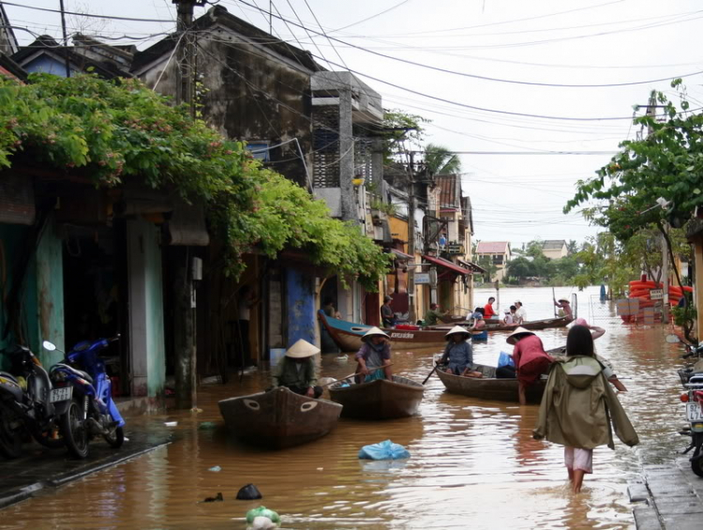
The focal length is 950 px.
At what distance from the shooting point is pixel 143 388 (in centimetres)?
1426

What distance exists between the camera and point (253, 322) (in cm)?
2386

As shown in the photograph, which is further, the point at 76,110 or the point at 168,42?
the point at 168,42

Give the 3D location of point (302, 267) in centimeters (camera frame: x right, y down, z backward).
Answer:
(-133, 8, -2564)

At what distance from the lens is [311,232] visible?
67.3ft

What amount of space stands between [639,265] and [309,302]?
25.1 meters

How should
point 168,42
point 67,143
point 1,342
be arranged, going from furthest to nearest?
point 168,42 → point 1,342 → point 67,143

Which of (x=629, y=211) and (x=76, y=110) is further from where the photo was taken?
(x=629, y=211)

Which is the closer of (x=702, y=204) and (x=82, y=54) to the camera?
(x=702, y=204)

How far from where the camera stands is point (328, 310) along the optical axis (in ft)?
95.2

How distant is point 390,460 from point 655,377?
1140 centimetres

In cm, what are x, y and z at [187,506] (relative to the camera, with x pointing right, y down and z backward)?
(-142, 209, -822)

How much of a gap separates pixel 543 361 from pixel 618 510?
7.37 m

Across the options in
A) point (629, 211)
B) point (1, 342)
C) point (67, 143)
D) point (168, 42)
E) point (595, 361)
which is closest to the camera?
point (595, 361)

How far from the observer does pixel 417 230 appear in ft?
158

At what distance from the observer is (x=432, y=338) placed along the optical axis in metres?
31.3

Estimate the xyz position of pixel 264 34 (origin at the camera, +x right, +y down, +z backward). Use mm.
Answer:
(-2597, -6906, -28391)

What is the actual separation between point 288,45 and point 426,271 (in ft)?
74.9

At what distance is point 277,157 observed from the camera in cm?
2898

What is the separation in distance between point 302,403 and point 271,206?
8.25m

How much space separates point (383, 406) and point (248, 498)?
5343 millimetres

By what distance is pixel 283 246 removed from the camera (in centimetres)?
1911

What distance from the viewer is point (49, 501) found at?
27.3ft
